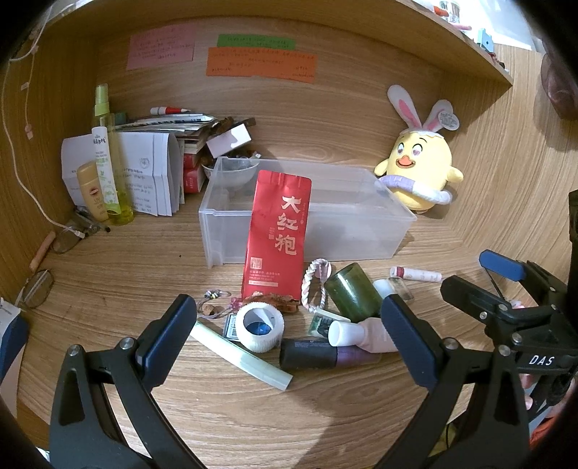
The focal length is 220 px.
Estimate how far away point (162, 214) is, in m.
0.31
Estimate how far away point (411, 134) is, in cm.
37.1
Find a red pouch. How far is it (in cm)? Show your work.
Pixel: (278, 235)
Edge pixels: (270, 293), (284, 173)
Size in pixels = √((284 - 270)² + (293 - 173)²) = 121 px
Actual size ≈ 11.5 cm
Depth = focal length · actual size / size in pixels = 220 · 11.5 / 121 = 20.9 cm
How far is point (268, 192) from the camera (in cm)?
20.8
